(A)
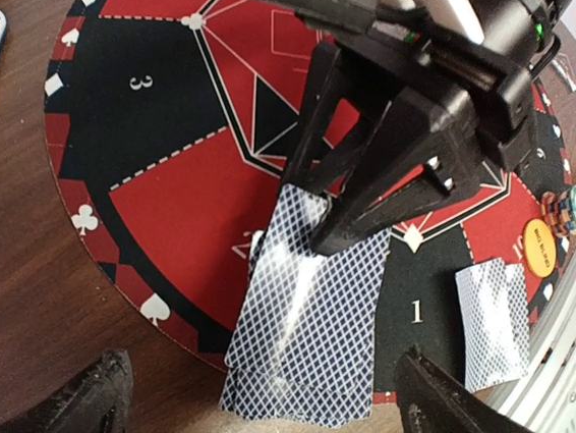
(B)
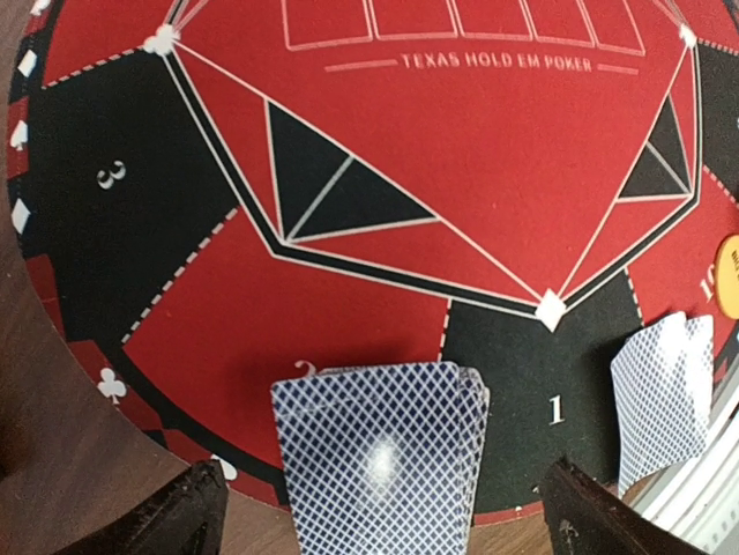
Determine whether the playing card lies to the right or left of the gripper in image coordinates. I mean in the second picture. right
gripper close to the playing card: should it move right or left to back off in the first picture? left
